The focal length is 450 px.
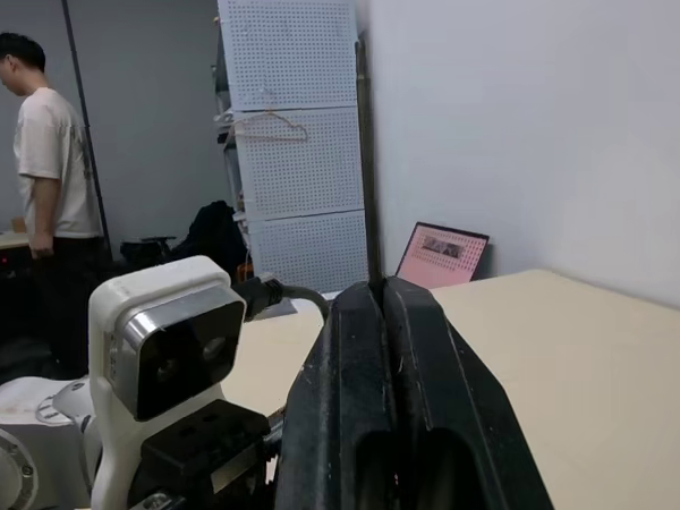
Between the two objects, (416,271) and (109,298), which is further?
(416,271)

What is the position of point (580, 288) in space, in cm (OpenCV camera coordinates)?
(41.4, 5.7, 77.0)

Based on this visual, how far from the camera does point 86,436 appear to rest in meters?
0.197

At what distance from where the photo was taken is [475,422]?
0.061m

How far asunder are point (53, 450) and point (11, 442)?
2.2 cm

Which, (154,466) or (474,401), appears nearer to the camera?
(474,401)

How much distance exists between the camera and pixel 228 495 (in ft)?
0.533

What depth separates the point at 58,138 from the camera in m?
1.605

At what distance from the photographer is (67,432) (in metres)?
0.205

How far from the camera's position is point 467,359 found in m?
0.069

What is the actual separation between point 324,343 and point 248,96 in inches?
54.64

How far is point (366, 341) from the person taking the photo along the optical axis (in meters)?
0.071

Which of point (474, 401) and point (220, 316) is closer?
point (474, 401)

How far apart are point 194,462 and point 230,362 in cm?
4.1

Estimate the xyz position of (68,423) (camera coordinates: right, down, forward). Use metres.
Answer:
(-0.127, 0.079, 0.206)

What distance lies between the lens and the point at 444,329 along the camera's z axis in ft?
0.243
